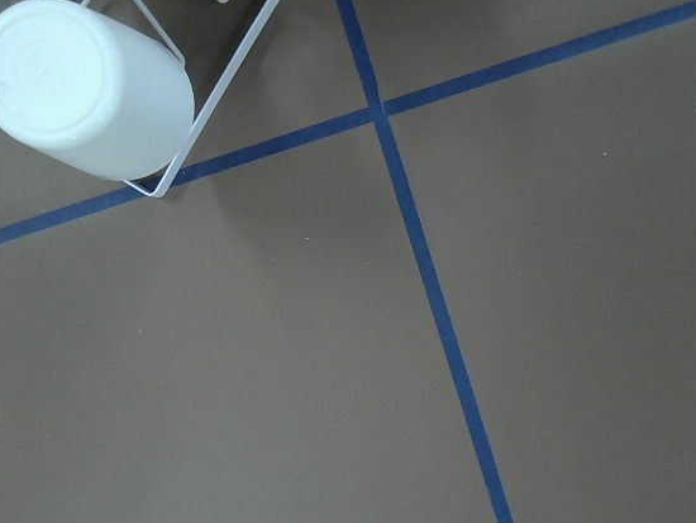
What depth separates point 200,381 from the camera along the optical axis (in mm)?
389

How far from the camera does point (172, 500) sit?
1.285 feet

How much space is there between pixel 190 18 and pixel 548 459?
0.365 metres

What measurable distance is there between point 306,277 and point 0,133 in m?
0.228

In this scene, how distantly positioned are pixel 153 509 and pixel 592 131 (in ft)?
1.239

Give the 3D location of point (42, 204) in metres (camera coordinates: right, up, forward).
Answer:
(-0.205, 0.038, 0.392)

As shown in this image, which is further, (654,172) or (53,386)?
(53,386)

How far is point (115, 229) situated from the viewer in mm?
389

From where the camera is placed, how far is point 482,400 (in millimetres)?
378

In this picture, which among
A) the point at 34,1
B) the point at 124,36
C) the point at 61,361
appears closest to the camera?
the point at 34,1

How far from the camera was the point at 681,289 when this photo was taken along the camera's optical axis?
369 millimetres

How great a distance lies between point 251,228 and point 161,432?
150 millimetres

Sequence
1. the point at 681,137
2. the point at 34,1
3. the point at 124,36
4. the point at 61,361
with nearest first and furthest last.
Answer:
the point at 34,1
the point at 124,36
the point at 681,137
the point at 61,361

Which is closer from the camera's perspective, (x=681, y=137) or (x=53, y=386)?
(x=681, y=137)

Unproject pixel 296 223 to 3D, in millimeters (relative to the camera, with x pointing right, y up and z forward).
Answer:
(-33, 25, 382)

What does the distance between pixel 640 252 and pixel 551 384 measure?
0.099 meters

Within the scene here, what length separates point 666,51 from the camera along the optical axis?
1.200 feet

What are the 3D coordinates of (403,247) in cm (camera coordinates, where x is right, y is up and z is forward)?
(3.5, 0.9, 37.9)

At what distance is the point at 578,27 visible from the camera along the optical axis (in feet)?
1.210

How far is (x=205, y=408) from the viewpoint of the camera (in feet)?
1.276

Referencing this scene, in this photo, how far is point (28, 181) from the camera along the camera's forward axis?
39.2 cm

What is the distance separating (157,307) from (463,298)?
20.1 cm
